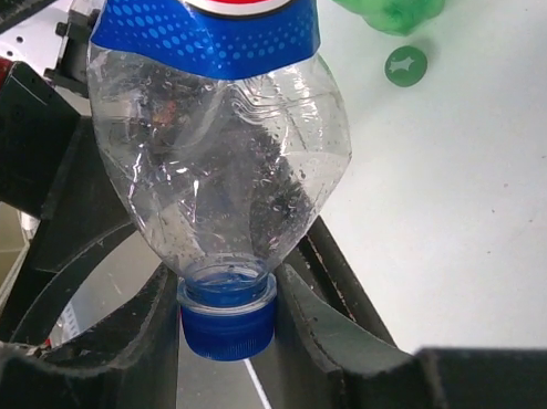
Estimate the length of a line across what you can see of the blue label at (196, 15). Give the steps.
Physical size ≈ 5.1 cm
Edge pixels: (104, 10), (317, 23)
Size in pixels = √((317 - 104)² + (23 - 10)²) = 213 px
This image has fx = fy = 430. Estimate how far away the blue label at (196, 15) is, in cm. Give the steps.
Distance = focal length · physical size / size in pixels = 430 · 5.1 / 213 = 10.3 cm
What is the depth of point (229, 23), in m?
0.094
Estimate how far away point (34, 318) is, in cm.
17.5
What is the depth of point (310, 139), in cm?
11.6
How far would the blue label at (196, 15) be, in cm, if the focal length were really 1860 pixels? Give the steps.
Distance = focal length · physical size / size in pixels = 1860 · 5.1 / 213 = 44.5 cm
